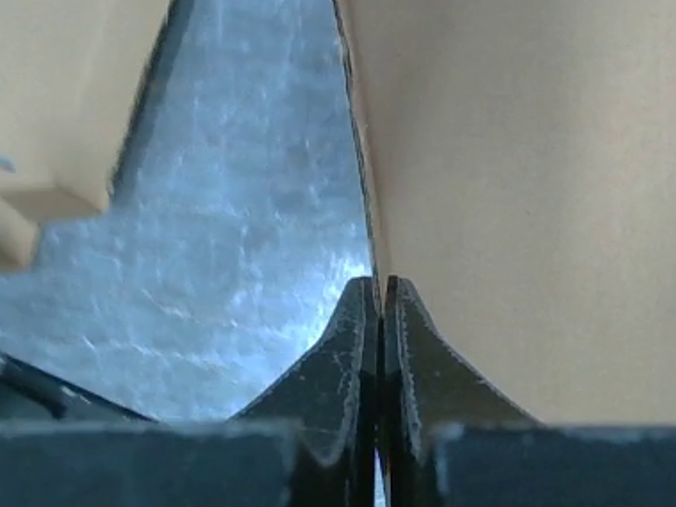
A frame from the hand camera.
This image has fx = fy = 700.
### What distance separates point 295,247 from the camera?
About 14.6 in from the camera.

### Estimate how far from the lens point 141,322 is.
Looks like 15.9 in.

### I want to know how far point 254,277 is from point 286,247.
1.0 in or so.

